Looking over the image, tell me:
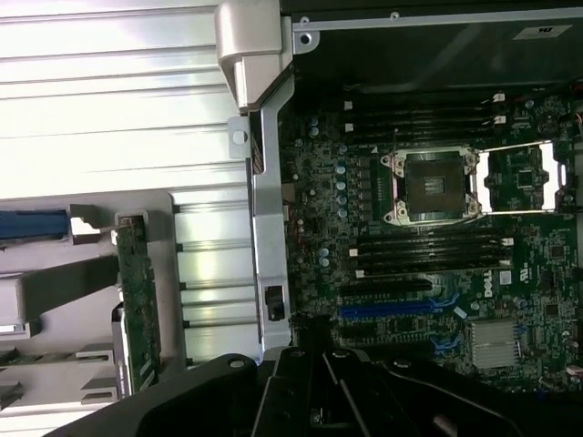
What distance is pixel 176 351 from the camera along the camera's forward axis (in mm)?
361

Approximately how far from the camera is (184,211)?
0.362 metres

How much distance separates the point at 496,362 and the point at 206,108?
1.245 ft

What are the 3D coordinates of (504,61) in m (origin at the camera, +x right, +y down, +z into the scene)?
(0.171, -0.130, 0.284)

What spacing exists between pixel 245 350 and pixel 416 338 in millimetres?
171

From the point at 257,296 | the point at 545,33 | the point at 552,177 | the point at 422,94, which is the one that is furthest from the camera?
the point at 422,94

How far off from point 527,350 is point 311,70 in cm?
33.8

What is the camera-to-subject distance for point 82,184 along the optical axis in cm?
36.1

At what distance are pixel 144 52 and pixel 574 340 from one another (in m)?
0.517

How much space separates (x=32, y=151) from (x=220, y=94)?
0.658 ft

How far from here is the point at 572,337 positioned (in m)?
0.354

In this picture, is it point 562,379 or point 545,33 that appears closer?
point 545,33

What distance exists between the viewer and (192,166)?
1.180 feet

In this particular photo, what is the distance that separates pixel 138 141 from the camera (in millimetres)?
359

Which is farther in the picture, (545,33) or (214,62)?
(214,62)

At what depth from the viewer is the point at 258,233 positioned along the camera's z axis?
196mm

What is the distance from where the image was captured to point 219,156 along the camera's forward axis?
1.177ft

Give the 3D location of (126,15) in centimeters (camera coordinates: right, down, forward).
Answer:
(-16.4, -20.8, 35.5)

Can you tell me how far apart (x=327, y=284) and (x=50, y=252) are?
0.278 metres

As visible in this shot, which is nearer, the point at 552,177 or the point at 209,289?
the point at 552,177

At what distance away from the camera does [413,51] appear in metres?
0.246

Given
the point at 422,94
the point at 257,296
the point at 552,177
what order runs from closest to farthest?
the point at 257,296 < the point at 552,177 < the point at 422,94

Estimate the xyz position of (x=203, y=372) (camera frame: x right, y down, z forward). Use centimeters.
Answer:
(-2.3, 4.0, 9.6)
